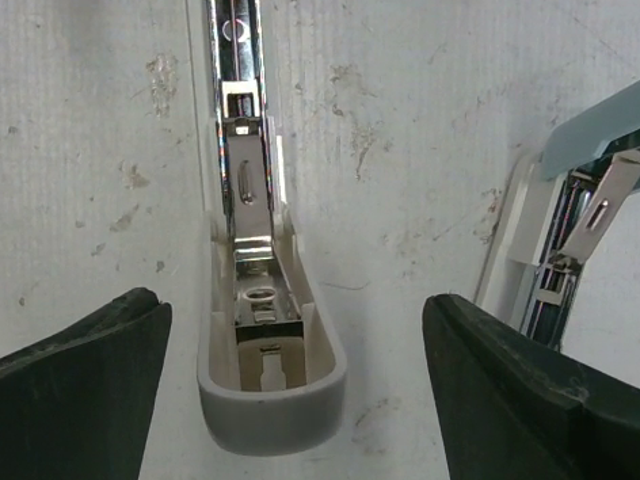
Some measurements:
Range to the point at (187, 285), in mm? 215 mm
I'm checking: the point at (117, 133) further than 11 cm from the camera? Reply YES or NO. YES
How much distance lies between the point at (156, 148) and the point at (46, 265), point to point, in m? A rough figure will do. 0.06 m
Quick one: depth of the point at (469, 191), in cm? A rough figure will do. 23 cm
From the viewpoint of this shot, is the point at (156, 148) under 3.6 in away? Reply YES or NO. NO
